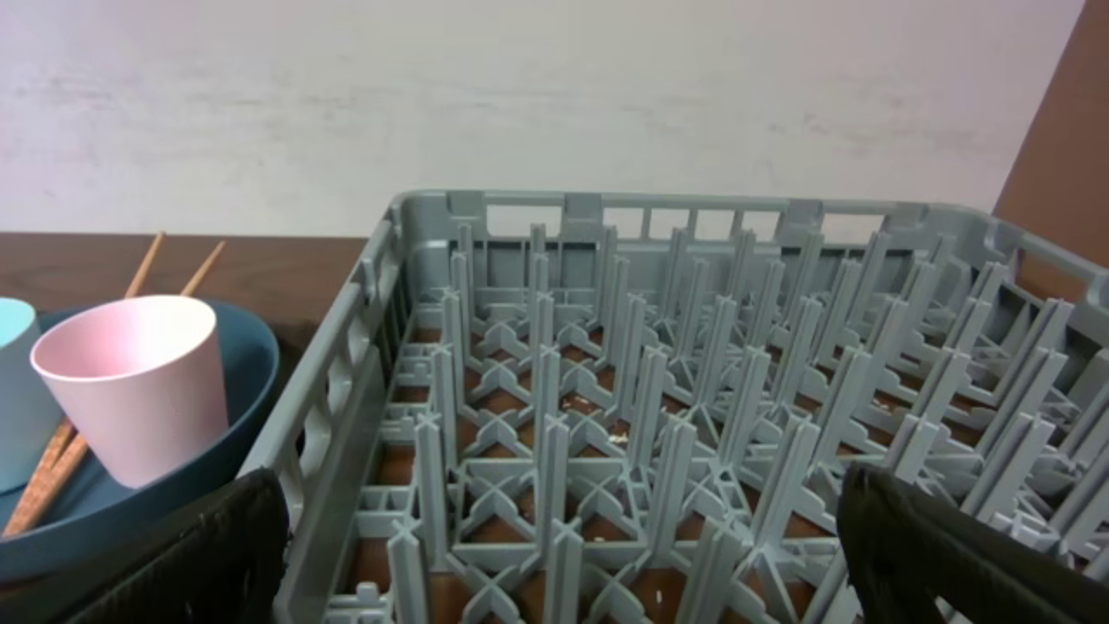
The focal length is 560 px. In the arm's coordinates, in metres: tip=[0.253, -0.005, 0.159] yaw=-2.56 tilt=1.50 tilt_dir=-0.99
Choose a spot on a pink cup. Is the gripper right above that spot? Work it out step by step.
Pink cup: at (136, 338)
Going straight down, the gripper lands: below the picture
Offset right in the picture ≈ -0.222 m
Offset up in the picture ≈ 0.188 m
Picture right, in the arm's axes = (cos(yaw), sin(yaw)) = (cos(-2.56), sin(-2.56)) = (-0.836, -0.549)
Picture up, in the arm's axes = (-sin(yaw), cos(yaw)) = (0.549, -0.836)
Move = offset right × picture right + offset up × picture up = -0.222 × (-0.836, -0.549) + 0.188 × (0.549, -0.836) = (0.289, -0.035) m
Target = tip + move = (0.253, -0.005) + (0.289, -0.035) = (0.542, -0.040) m
Distance to move = √(0.289² + (-0.035)²) = 0.291 m
Lined up (within 0.02 m)? 0.291 ≥ 0.02, so no
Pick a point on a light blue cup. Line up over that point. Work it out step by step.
Light blue cup: at (28, 406)
Going straight down, the gripper lands: below the picture
Offset right in the picture ≈ -0.261 m
Offset up in the picture ≈ 0.155 m
Picture right, in the arm's axes = (cos(yaw), sin(yaw)) = (cos(-2.56), sin(-2.56)) = (-0.836, -0.549)
Picture up, in the arm's axes = (-sin(yaw), cos(yaw)) = (0.549, -0.836)
Move = offset right × picture right + offset up × picture up = -0.261 × (-0.836, -0.549) + 0.155 × (0.549, -0.836) = (0.303, 0.014) m
Target = tip + move = (0.253, -0.005) + (0.303, 0.014) = (0.556, 0.009) m
Distance to move = √(0.303² + 0.014²) = 0.303 m
Lined up to begin with (within 0.02 m)? 0.303 ≥ 0.02, so no
